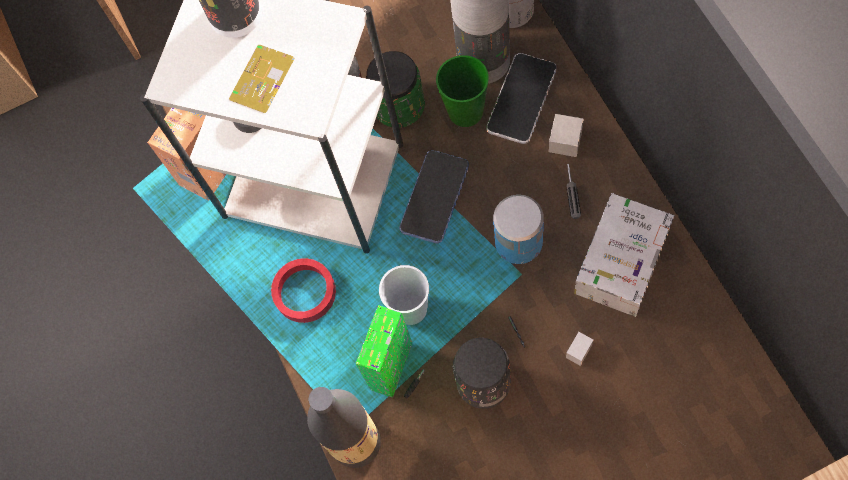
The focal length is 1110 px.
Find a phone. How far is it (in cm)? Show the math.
Position in the image: (521, 98)
Edges: (501, 90), (542, 106)
Apparent span = √((542 - 501)² + (106 - 90)²) = 44 px
Real span ≈ 7.3 cm
Distance = focal length × real span / apparent span = 1110 × 7.3 / 44 = 184.2 cm
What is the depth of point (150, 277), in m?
2.460
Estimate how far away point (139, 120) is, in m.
2.600
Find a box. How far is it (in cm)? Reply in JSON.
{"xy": [384, 351], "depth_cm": 152.4}
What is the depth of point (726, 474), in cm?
159.0
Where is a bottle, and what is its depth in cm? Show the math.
Position in the image: (343, 427)
Edges: (320, 443), (363, 408)
Apparent span = √((363 - 320)² + (443 - 408)²) = 55 px
Real span ≈ 7.2 cm
Distance = focal length × real span / apparent span = 1110 × 7.2 / 55 = 145.3 cm
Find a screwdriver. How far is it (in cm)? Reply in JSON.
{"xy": [573, 197], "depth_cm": 174.1}
